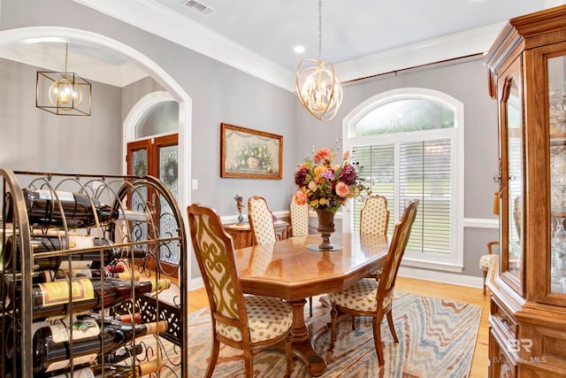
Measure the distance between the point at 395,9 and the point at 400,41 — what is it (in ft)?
2.68

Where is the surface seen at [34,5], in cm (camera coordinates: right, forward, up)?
(-199, 252, 147)

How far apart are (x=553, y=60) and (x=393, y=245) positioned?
1.25 meters

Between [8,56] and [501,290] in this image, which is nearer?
[501,290]

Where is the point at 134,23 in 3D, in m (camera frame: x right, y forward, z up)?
(-1.49, 3.16, 1.67)

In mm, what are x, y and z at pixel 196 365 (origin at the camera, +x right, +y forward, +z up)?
(-578, 2104, -1181)

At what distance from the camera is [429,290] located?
372 centimetres

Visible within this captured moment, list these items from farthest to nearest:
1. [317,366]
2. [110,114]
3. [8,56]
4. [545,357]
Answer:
[110,114]
[8,56]
[317,366]
[545,357]

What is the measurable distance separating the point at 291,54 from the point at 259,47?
50cm

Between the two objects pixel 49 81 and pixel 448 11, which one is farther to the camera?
pixel 49 81

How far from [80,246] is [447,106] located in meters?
4.36

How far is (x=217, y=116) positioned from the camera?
4051 millimetres

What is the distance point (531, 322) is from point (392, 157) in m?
3.59

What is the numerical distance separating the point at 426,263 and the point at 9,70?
5.93 metres

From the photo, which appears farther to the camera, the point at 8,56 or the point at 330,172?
the point at 8,56

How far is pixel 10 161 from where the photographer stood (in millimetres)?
3941

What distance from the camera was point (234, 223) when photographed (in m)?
4.22

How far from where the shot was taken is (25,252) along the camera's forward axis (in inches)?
25.6

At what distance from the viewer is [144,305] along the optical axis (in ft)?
3.63

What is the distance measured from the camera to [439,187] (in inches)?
161

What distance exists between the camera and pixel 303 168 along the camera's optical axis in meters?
2.44

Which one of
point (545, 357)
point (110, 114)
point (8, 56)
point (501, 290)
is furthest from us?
point (110, 114)

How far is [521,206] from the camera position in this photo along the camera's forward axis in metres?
1.16
